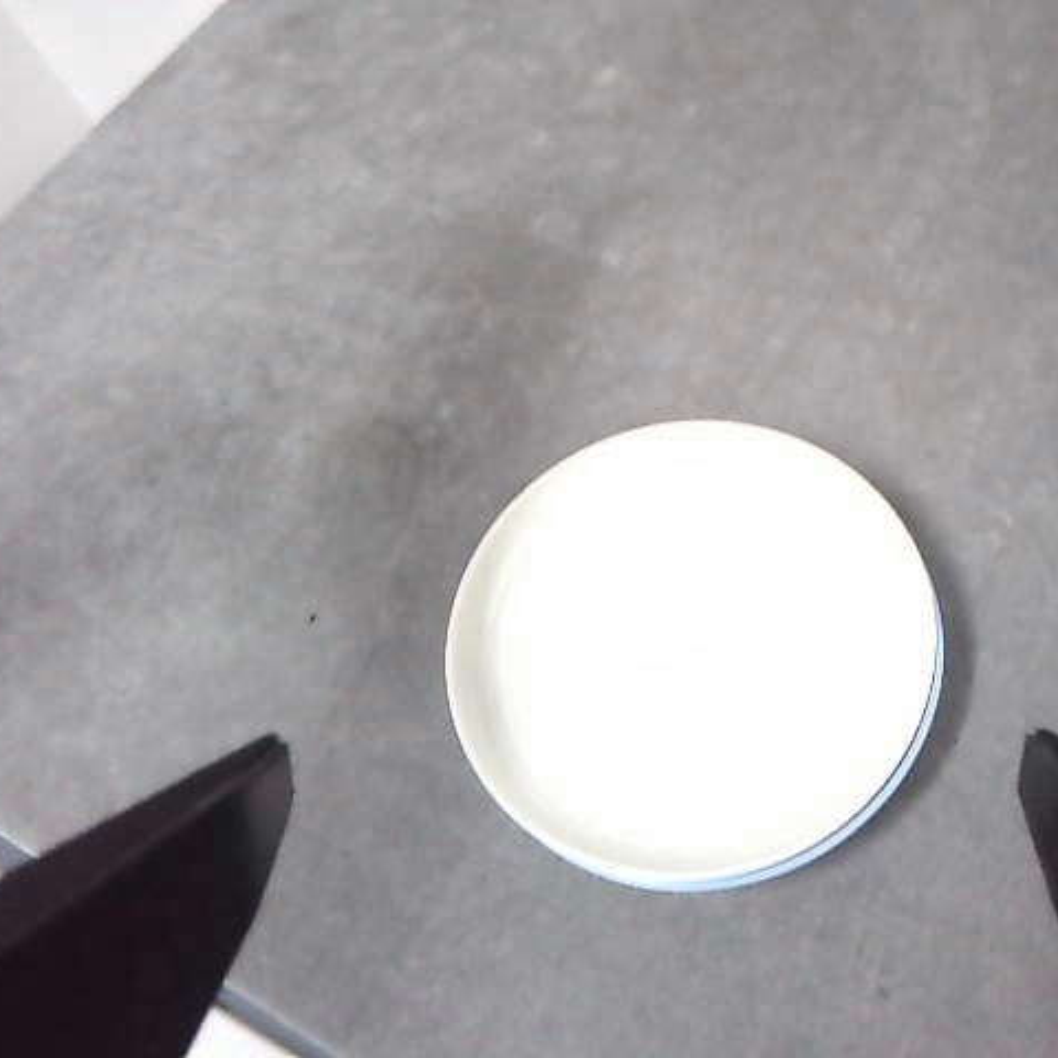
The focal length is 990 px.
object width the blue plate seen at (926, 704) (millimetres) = 211
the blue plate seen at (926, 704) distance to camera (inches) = 15.1
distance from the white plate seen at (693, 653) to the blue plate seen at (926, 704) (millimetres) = 102
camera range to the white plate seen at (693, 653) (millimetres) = 433
